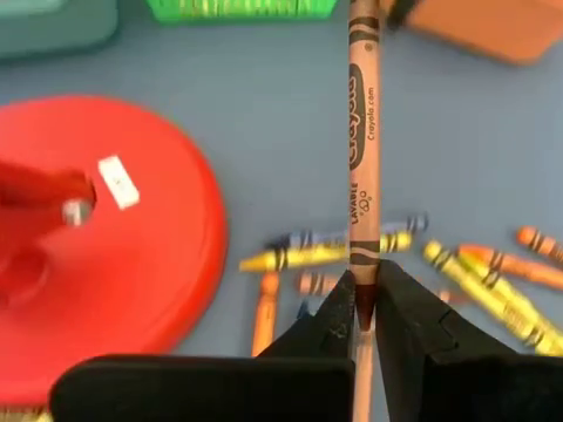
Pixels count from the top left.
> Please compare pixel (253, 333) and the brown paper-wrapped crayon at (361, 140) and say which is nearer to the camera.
the brown paper-wrapped crayon at (361, 140)
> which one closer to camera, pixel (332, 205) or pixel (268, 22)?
pixel (332, 205)
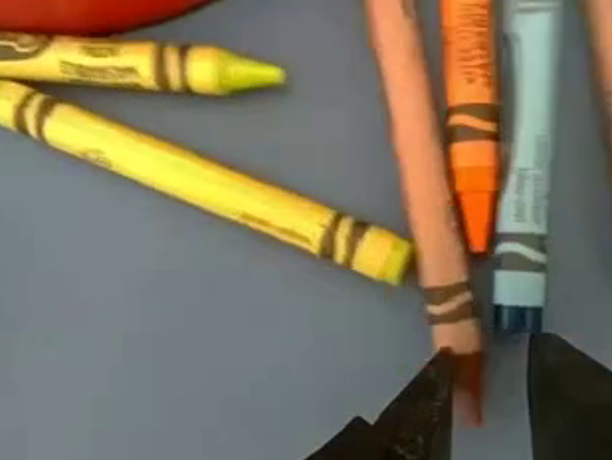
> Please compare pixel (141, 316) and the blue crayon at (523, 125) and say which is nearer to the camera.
the blue crayon at (523, 125)
